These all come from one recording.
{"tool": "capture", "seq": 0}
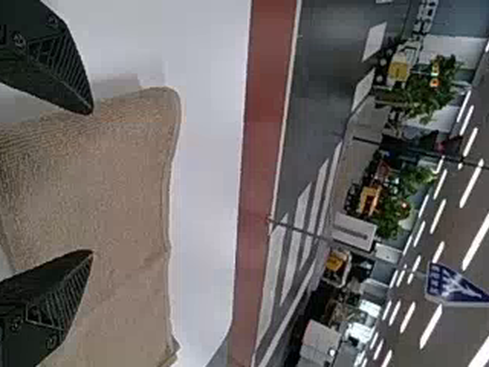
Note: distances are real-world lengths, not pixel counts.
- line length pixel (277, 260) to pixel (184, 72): 4.44 m
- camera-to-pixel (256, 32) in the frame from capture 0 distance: 2.18 m
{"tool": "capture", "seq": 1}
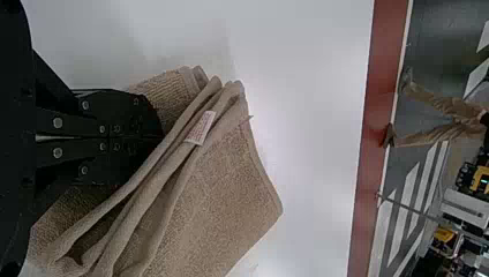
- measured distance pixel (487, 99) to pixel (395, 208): 5.34 m
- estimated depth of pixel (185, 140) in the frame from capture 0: 0.39 m
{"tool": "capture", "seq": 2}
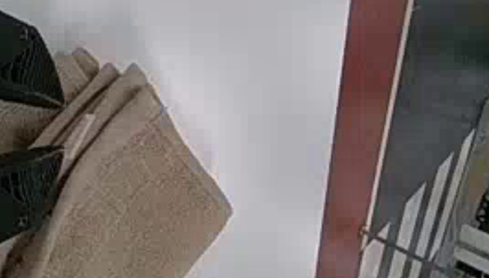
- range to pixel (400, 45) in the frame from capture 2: 2.90 m
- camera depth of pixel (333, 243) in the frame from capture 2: 3.16 m
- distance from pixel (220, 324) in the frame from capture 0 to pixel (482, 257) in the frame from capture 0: 6.55 m
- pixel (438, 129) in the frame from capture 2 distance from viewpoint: 4.56 m
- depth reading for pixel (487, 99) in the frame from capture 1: 6.72 m
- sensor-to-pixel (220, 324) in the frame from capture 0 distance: 0.69 m
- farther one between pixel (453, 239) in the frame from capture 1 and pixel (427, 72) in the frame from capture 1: pixel (453, 239) in the frame from capture 1
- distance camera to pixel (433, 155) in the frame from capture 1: 4.84 m
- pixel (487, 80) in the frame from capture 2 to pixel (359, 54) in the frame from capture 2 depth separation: 3.35 m
